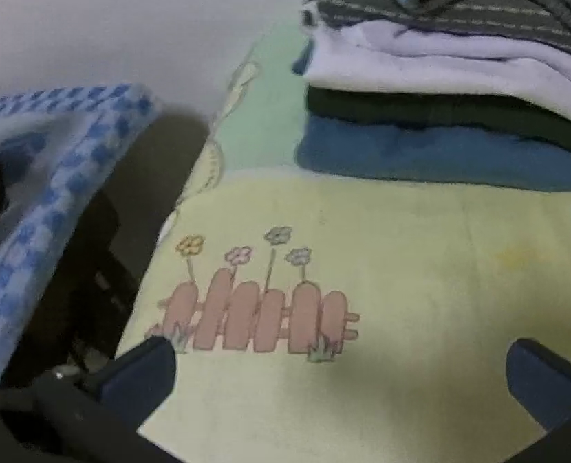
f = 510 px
What is the Euclidean distance between the surface at (535,285) and the surface at (98,145)?
~40.4cm
How far is the baby blanket located at (435,283) from me, looking through this camera?
~30.6cm
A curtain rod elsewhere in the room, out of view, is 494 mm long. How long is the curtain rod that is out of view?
494 mm
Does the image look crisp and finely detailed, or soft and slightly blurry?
The image looks soft and slightly blurry.
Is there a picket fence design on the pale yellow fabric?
Yes, a pink picket fence is shown on the yellow fabric.
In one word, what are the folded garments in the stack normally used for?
Wearing
How far do you reckon the surface at (400,371) is from the baby blanket located at (435,283)?
~6.4cm
